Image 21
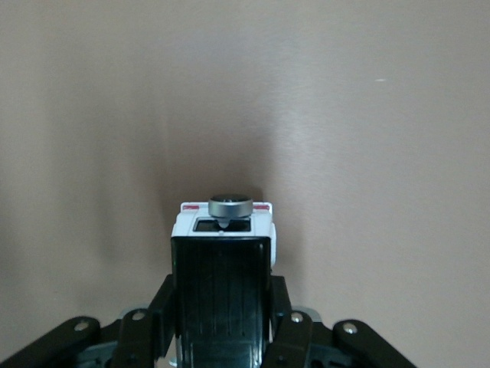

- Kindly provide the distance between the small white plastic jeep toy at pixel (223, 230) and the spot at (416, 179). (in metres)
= 0.126
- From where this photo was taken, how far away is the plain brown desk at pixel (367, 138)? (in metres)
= 0.176
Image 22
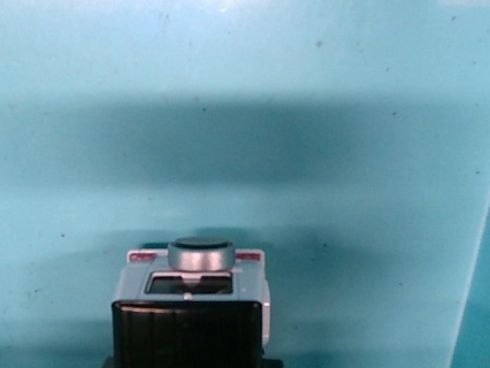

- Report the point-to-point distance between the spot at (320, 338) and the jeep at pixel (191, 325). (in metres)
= 0.079
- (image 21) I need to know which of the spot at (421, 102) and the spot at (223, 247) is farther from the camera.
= spot at (421, 102)
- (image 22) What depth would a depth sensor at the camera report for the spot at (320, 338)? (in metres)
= 0.182
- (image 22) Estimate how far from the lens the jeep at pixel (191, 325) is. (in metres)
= 0.122
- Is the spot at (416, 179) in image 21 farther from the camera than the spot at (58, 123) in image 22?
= Yes
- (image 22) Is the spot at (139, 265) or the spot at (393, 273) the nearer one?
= spot at (139, 265)
